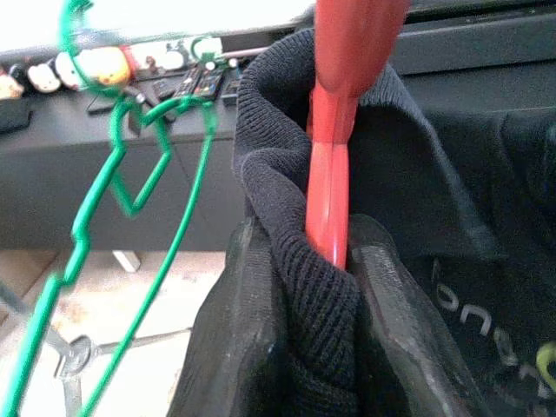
The depth of the spot at 342,268 is 3 inches.
In the real scene, the spot at 375,293 and the spot at 252,253 are separated by 1 inch, point to point.
The spot at 335,90 sits 3 inches from the camera.
The spot at 252,253 has a depth from the camera of 3 inches.
